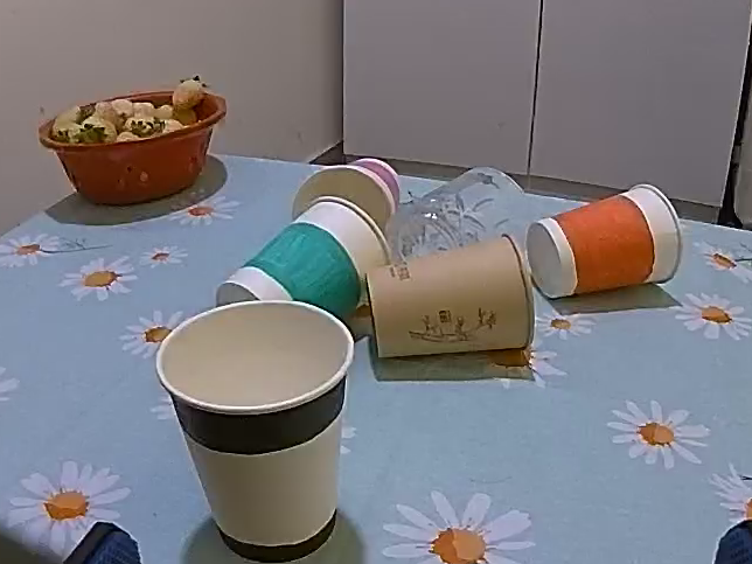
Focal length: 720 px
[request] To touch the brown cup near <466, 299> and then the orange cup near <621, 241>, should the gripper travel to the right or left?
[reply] Right
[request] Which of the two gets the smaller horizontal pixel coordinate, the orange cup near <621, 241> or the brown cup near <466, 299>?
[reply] The brown cup
